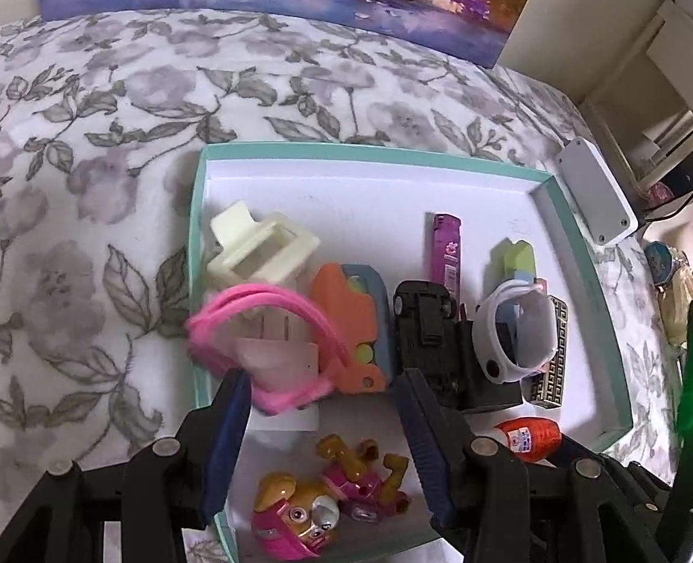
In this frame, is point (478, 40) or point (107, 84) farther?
point (478, 40)

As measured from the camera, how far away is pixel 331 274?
19.0 centimetres

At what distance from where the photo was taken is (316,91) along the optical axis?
0.277m

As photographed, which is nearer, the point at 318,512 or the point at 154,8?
the point at 318,512

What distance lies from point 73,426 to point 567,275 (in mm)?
367

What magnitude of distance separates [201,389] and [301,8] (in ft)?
1.284

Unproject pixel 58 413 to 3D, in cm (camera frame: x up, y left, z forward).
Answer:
(-7.0, 15.0, 14.0)

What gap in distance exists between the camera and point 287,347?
16.2 cm

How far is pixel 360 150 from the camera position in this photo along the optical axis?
0.228 m

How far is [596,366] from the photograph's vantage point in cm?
24.5

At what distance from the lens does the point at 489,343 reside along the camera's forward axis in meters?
0.175

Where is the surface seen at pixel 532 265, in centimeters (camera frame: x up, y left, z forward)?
(1.2, -13.8, 24.8)

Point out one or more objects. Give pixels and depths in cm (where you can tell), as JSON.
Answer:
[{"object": "black toy car", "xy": [428, 328], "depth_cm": 18.8}, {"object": "cream hair clip", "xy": [257, 250], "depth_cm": 18.1}, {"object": "floral bed cover", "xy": [24, 232], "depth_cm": 16.7}, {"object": "purple lighter", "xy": [446, 250], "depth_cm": 23.2}, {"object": "teal-rimmed white tray", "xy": [580, 256], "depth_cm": 26.5}, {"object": "orange-and-blue toy", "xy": [353, 334]}]

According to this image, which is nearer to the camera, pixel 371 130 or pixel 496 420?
pixel 496 420

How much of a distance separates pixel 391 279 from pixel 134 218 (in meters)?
0.162

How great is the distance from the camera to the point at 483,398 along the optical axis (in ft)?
0.583

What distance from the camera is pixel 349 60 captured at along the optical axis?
301 millimetres

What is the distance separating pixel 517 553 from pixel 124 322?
19.7 centimetres
